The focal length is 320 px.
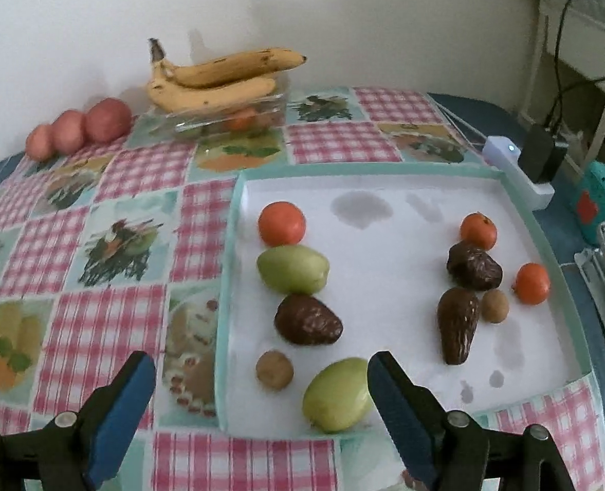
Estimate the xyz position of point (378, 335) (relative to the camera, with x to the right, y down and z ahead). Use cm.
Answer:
(5.6, 6.3, 21.7)

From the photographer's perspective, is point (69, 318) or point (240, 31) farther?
point (240, 31)

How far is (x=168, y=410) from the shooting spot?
18.2 cm

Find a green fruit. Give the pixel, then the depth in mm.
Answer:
(293, 269), 214 mm

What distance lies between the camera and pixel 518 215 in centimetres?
27.8

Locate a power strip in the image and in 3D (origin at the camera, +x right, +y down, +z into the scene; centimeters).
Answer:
(518, 170), at (27.2, -9.7, 31.9)

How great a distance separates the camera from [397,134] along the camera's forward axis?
393mm

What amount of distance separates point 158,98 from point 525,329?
0.464 meters

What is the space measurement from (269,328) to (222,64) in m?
0.338

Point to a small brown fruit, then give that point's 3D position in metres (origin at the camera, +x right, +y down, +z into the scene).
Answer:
(495, 306), at (0.151, 0.043, 0.208)

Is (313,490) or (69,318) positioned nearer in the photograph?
(313,490)

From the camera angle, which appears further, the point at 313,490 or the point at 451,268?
the point at 451,268

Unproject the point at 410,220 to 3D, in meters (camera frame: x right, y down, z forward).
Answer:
(0.102, -0.024, 0.286)

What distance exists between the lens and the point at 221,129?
39.5 centimetres

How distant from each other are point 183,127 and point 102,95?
0.842ft

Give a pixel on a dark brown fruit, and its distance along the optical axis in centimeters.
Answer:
(307, 320), 19.7 centimeters

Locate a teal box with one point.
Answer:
(603,196)

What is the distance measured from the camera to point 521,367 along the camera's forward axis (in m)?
0.195

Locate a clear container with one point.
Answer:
(230, 119)

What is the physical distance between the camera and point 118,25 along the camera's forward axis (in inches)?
14.29

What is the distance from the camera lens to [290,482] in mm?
154

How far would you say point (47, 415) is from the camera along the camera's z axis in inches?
6.42

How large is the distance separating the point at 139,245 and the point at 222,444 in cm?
20.2
